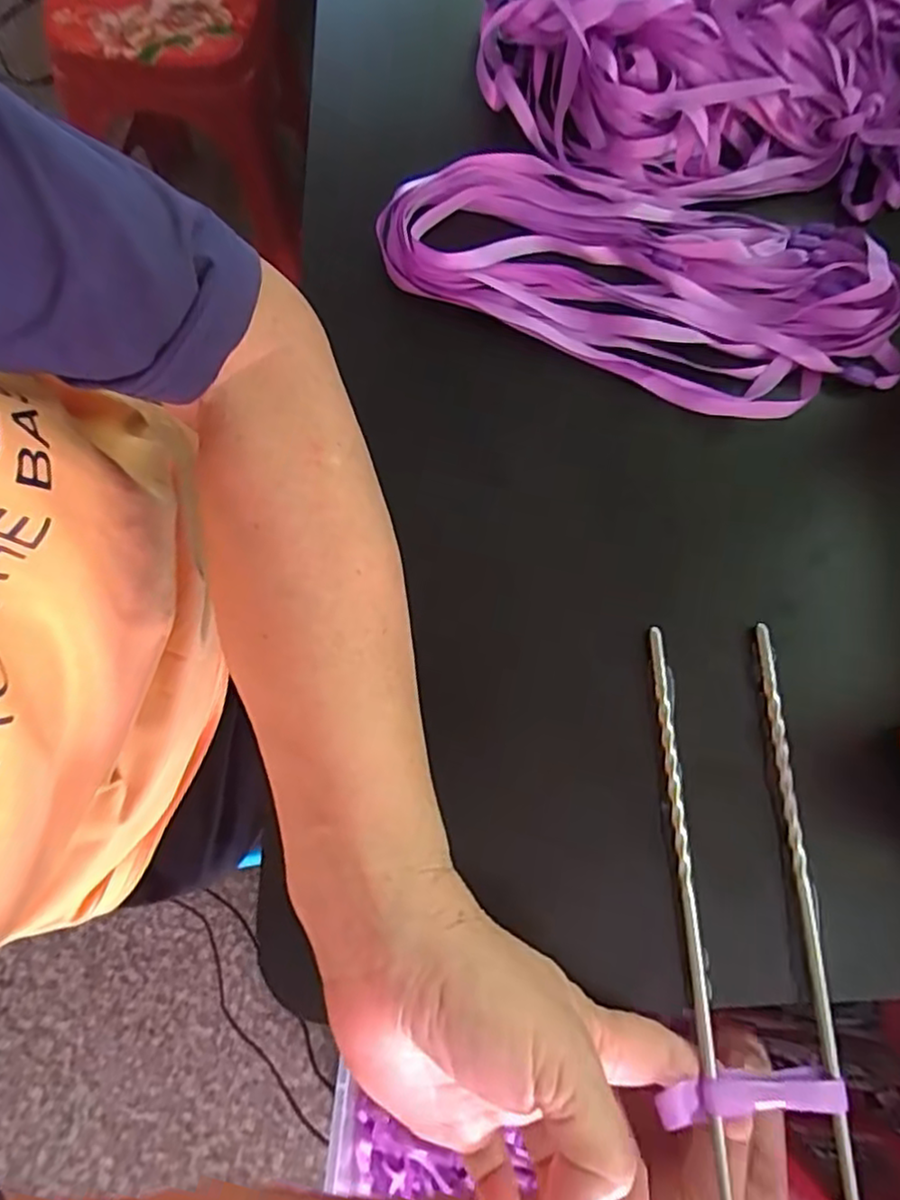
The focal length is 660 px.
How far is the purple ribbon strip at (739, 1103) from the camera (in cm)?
24.2
